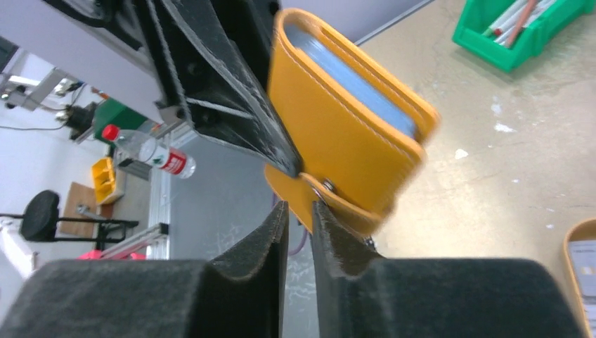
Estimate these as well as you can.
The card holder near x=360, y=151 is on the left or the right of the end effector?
right

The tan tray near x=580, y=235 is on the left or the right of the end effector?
right

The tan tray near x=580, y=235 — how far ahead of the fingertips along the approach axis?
8 cm

